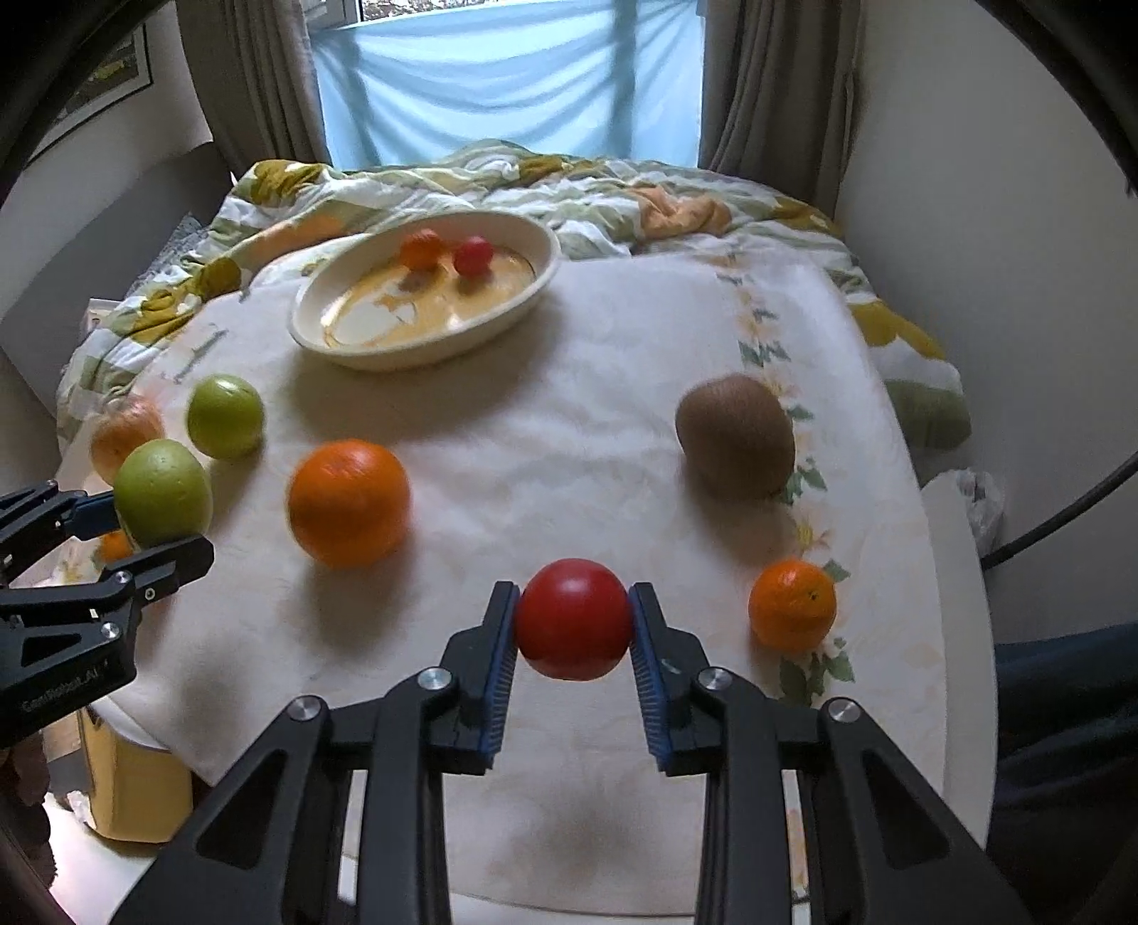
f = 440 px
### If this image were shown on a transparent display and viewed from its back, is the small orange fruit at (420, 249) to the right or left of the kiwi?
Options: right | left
right

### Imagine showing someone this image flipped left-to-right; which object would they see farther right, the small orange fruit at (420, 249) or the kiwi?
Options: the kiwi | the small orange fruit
the small orange fruit

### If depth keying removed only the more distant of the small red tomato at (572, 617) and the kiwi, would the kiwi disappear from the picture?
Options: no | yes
yes

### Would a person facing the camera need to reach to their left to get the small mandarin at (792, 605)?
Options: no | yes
yes

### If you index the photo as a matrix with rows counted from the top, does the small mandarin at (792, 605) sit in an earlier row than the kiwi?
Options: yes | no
no

